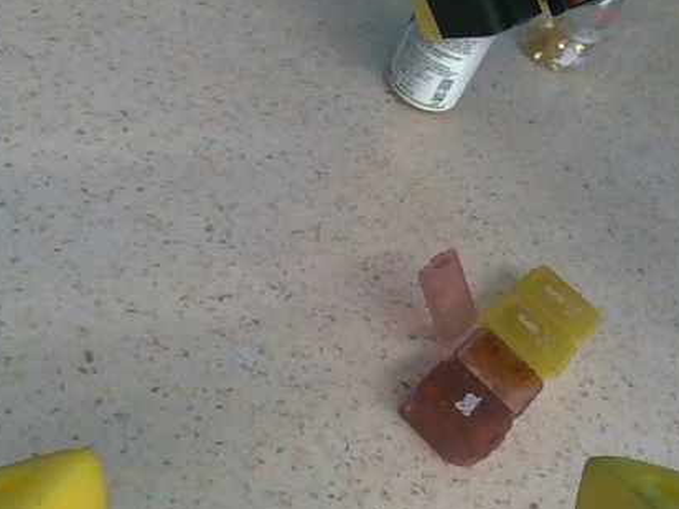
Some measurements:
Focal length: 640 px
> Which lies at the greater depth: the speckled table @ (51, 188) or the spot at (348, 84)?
the spot at (348, 84)
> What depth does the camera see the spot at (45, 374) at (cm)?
24.4 cm
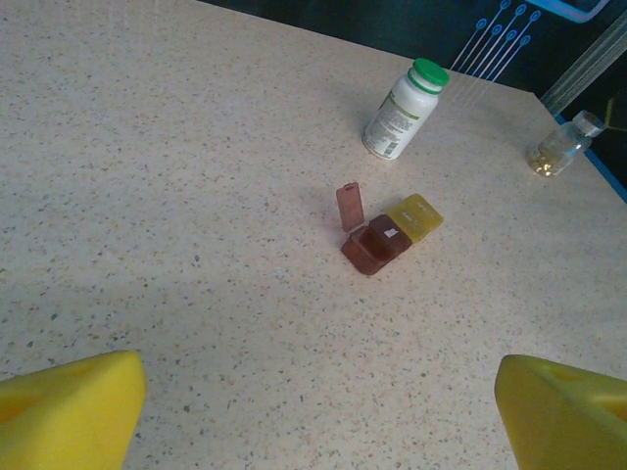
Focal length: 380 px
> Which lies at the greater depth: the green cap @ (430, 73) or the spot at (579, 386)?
the green cap @ (430, 73)
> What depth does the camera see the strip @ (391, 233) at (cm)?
34.4 cm
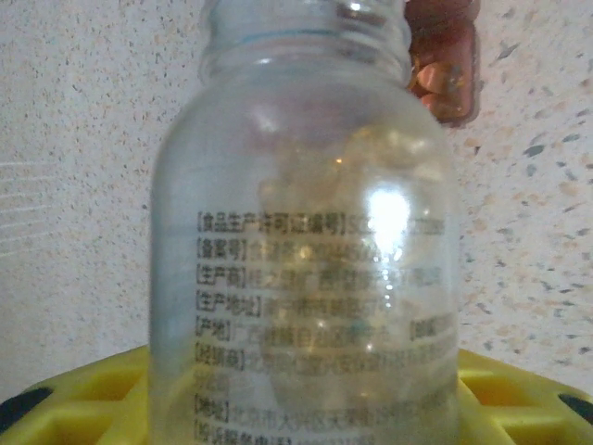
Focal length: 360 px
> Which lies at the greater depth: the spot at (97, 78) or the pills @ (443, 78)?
the spot at (97, 78)
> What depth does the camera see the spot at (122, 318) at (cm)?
25.7 cm
